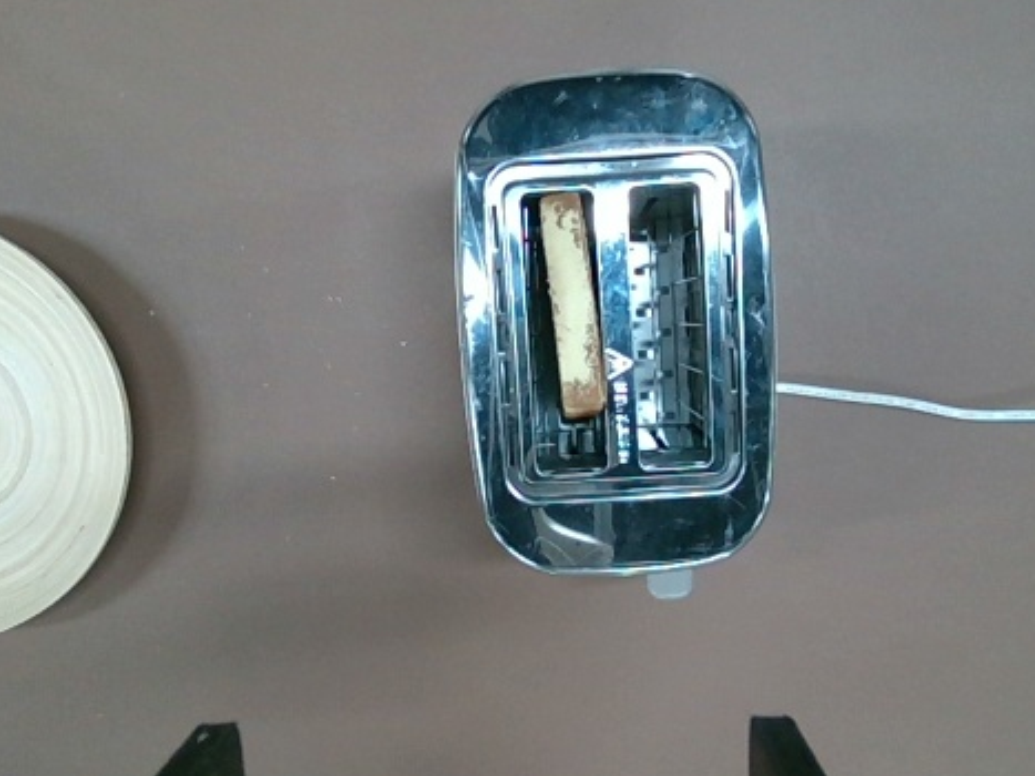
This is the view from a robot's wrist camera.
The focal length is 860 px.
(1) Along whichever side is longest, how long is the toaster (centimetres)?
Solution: 24.7 centimeters
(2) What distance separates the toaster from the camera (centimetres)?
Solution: 43.1 centimeters
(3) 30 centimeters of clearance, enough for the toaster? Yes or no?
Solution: yes
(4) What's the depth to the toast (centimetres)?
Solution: 41.6 centimeters
